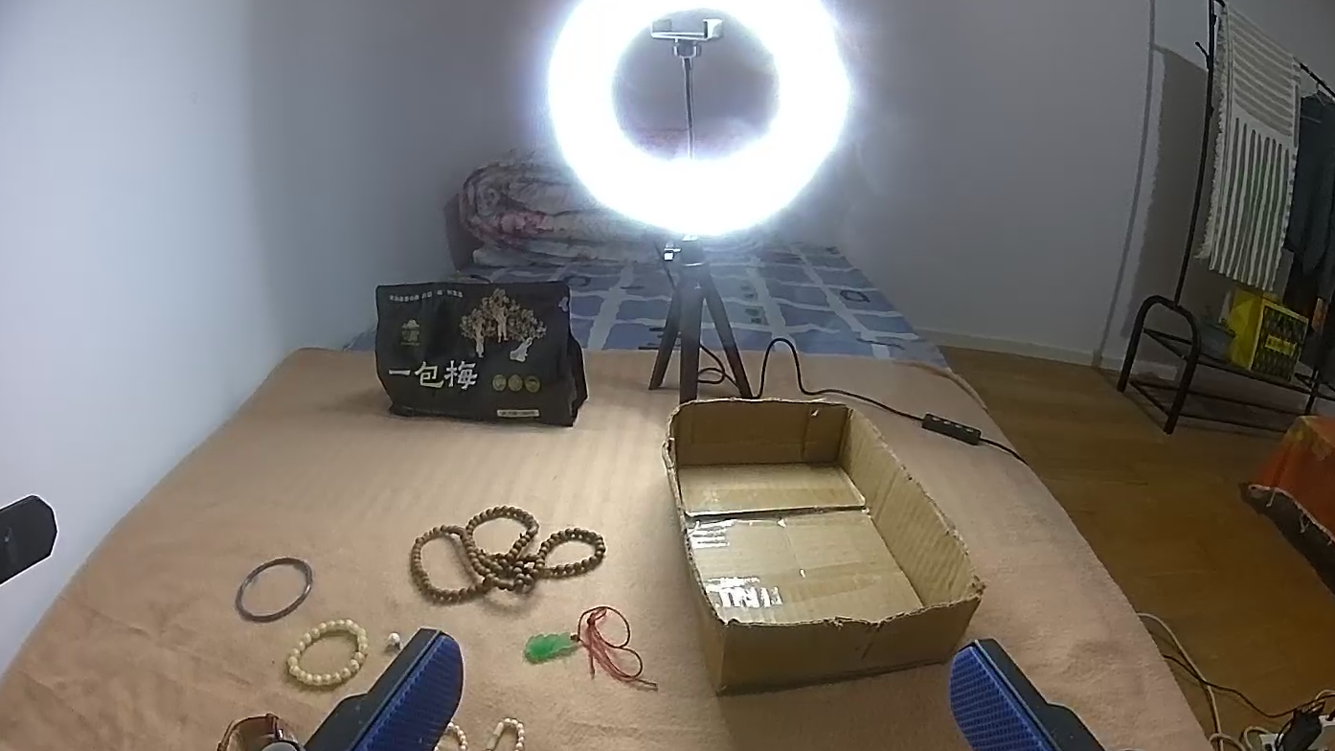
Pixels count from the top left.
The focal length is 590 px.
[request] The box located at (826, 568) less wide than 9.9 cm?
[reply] No.
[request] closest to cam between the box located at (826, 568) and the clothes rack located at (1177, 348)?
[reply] The box, it seems.
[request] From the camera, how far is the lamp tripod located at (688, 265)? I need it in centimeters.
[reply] Maybe 56.9 cm.
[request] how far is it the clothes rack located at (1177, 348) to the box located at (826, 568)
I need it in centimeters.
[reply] Somewhere around 185.8 cm.
